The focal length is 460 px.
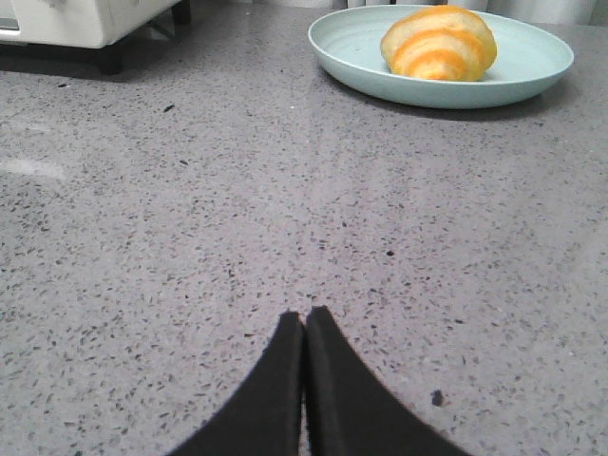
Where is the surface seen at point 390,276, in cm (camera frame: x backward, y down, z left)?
(-19.5, 2.5, -3.5)

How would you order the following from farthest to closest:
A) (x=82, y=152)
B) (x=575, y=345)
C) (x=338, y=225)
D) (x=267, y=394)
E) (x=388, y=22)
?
(x=388, y=22) → (x=82, y=152) → (x=338, y=225) → (x=575, y=345) → (x=267, y=394)

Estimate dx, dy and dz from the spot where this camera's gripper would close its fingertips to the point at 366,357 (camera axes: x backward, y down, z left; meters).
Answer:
(-0.046, 0.017, -0.020)

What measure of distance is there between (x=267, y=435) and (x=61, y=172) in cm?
23.0

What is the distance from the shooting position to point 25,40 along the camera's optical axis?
0.328 m

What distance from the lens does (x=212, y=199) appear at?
0.235 metres

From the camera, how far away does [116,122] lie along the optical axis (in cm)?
29.8

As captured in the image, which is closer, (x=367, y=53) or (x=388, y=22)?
(x=367, y=53)

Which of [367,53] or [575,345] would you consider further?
[367,53]

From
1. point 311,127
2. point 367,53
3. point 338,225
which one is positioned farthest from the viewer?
point 367,53

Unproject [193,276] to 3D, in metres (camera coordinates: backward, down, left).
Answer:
(-0.192, 0.024, 0.047)

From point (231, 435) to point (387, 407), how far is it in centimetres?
2.4

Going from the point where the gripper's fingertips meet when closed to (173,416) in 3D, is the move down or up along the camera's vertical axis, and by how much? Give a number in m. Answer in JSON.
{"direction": "down", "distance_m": 0.029}

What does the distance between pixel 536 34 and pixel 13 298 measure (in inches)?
16.50

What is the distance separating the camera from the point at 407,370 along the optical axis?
160 millimetres

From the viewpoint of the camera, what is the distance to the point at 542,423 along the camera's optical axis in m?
0.147

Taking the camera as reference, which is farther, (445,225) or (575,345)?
(445,225)

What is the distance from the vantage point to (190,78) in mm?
360

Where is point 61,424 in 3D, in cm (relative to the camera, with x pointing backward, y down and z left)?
(-14.1, 6.2, 7.4)

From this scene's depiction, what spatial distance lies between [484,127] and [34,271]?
26.9 centimetres

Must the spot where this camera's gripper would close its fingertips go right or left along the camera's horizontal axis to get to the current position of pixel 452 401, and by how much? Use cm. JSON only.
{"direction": "right", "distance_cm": 4.6}

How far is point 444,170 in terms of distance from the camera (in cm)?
26.4

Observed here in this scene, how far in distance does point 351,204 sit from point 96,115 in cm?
18.4

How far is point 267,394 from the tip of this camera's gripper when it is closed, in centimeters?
4.1

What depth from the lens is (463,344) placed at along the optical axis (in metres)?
0.169

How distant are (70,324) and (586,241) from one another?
0.731 feet

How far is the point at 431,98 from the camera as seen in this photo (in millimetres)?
305
